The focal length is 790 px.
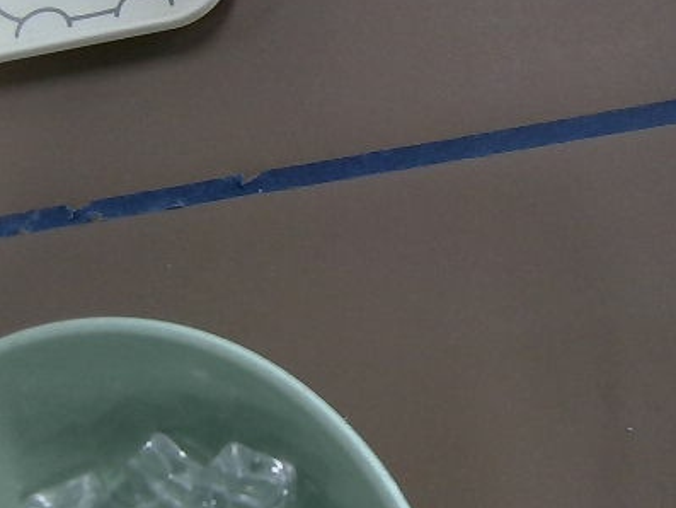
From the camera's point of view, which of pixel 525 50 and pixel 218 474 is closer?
pixel 218 474

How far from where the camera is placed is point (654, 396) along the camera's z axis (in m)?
0.311

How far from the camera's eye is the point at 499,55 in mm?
337

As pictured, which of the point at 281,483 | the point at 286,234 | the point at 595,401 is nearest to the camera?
the point at 281,483

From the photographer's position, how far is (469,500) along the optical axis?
1.054 ft

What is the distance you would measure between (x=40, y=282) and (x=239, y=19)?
0.492 ft

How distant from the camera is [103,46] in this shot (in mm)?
372

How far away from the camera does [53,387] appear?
8.04 inches

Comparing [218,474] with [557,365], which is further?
[557,365]

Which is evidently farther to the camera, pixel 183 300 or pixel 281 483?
pixel 183 300

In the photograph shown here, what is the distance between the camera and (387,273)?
0.337 meters

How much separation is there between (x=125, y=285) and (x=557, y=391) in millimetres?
193

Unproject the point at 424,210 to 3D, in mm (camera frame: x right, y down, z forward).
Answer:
(37, -19, 336)

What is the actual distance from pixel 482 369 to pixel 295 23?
17.4 cm

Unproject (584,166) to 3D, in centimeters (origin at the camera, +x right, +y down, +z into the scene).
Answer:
(10.4, -3.7, 32.5)

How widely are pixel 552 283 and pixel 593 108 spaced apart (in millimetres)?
77

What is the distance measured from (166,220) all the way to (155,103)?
55 millimetres

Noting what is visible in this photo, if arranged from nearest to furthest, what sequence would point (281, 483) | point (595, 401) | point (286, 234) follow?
point (281, 483) → point (595, 401) → point (286, 234)

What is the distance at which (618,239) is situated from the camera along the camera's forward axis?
0.320 metres

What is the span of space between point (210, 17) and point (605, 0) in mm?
177

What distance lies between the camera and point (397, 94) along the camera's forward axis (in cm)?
34.4

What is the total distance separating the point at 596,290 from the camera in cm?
32.0

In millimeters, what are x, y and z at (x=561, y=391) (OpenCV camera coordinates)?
(91, 56, 318)
